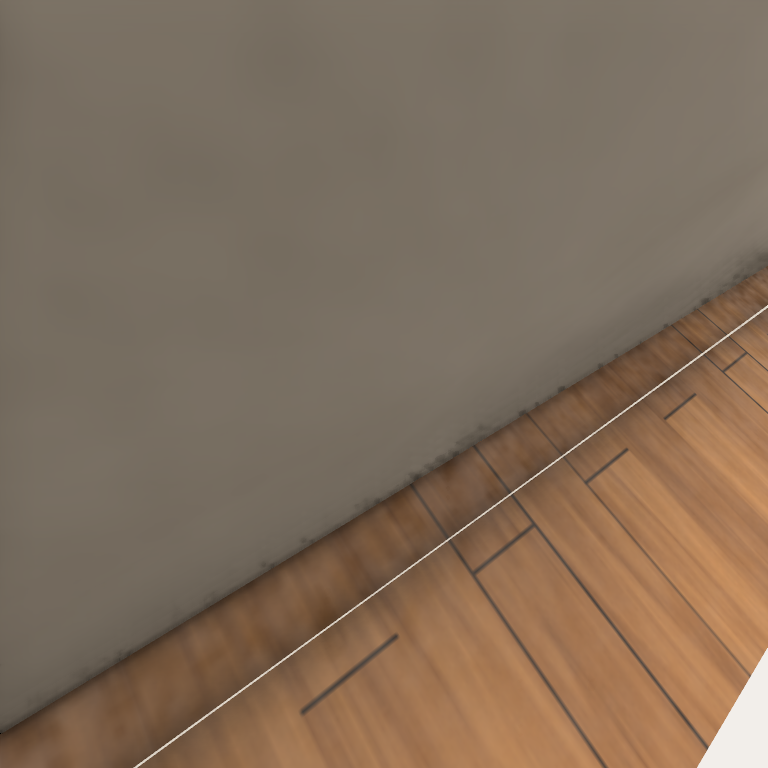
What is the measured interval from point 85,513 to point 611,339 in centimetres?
72.8

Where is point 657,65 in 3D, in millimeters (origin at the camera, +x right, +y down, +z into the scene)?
(112, -130, 182)

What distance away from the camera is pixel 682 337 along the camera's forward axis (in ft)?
3.55

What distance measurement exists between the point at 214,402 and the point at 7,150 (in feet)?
0.39

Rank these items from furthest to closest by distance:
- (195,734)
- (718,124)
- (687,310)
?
(687,310), (195,734), (718,124)

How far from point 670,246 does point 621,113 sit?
309 mm

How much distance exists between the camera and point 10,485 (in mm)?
156

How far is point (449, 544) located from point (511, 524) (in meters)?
0.11

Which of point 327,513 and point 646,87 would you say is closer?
point 646,87

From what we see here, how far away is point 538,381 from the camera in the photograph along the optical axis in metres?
0.63

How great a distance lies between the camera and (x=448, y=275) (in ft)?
0.72

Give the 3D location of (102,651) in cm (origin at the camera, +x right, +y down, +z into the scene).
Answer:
(-26.3, 25.0, 41.4)

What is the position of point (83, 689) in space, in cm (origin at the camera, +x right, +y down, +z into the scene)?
(-32.0, 32.6, 47.3)

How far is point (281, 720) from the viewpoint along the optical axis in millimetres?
498

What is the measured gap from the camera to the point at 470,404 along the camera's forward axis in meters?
0.49

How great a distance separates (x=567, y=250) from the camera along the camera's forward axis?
0.29m

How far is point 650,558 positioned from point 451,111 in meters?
0.81

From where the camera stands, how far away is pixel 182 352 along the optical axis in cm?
15.3

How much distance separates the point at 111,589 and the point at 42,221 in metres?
0.29

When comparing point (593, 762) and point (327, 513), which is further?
point (593, 762)

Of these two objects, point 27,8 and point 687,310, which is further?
point 687,310

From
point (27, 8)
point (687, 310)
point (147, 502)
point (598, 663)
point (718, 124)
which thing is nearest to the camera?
point (27, 8)

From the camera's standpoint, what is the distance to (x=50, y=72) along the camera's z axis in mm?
77
